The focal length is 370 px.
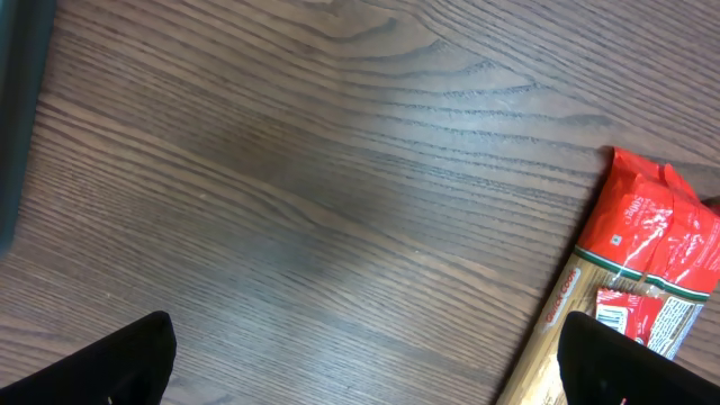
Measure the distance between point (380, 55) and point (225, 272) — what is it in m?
0.175

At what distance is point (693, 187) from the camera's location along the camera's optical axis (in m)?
0.235

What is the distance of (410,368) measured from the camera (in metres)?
0.266

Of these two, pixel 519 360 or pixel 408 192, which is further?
pixel 519 360

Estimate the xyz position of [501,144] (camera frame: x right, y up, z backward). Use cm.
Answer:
(8.8, 3.7, -23.0)

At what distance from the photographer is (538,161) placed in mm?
232

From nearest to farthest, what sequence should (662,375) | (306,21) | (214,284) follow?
1. (662,375)
2. (306,21)
3. (214,284)

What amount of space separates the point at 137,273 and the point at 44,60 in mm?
144

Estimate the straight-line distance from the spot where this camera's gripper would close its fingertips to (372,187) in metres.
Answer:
0.148

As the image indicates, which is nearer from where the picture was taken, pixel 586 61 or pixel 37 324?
pixel 586 61

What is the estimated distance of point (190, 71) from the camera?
22.2 centimetres

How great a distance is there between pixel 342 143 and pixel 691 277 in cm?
22.0

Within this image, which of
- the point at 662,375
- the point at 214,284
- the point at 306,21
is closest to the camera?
the point at 662,375

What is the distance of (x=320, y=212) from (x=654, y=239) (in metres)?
0.199

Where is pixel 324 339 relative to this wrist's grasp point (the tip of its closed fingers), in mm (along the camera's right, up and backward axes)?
(-25, -63, -165)

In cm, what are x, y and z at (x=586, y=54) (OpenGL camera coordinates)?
(13.6, 9.0, -21.8)

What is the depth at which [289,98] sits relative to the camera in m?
0.225

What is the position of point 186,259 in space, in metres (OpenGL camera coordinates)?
(-0.120, -0.038, -0.248)

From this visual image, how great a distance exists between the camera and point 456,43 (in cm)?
21.7

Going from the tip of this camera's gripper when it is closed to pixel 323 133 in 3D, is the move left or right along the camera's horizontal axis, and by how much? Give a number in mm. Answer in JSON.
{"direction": "left", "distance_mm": 23}

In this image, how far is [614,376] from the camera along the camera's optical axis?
0.225 feet

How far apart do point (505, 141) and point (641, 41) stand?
0.097m

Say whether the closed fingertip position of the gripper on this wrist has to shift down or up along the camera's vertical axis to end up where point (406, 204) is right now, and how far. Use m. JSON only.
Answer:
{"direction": "up", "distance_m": 0.033}

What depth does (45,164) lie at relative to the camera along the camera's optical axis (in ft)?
0.768

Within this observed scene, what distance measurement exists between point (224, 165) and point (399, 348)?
17.5cm

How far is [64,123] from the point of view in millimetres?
228
